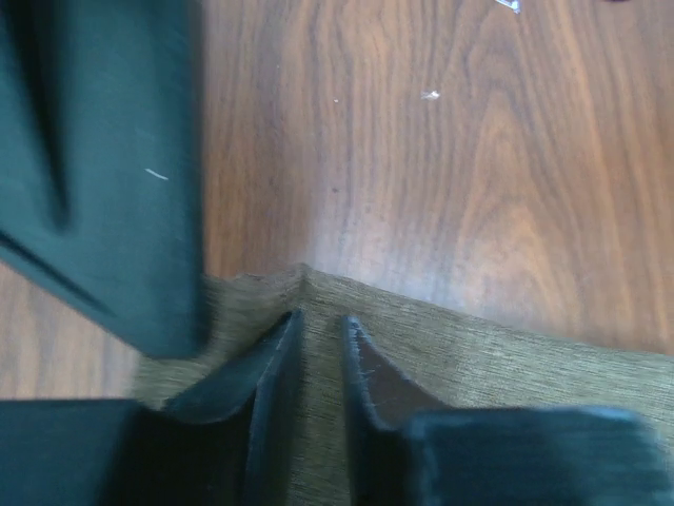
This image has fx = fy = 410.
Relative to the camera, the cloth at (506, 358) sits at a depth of one hundred sixty millimetres.
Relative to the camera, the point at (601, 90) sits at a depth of one hundred eighty-eight millimetres.
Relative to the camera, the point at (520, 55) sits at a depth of one hundred eighty-seven millimetres.
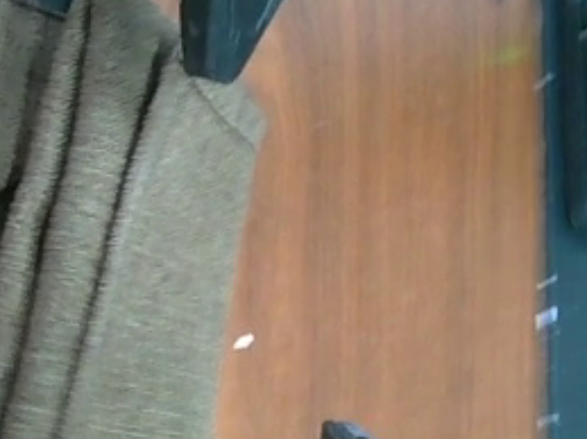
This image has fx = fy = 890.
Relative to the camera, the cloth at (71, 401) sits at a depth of one hundred seventy-four millimetres.
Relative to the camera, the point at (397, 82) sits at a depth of three hundred forty-one millimetres.
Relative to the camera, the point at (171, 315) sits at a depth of two hundred three millimetres.
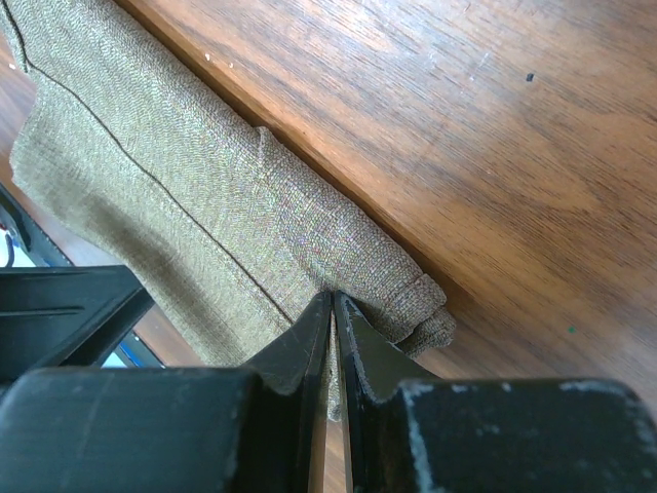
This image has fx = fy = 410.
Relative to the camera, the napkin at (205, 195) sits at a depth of one hundred sixty-six millimetres.
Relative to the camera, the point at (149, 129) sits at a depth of one hundred sixty-eight millimetres.
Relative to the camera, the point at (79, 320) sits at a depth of two hundred eighteen millimetres.
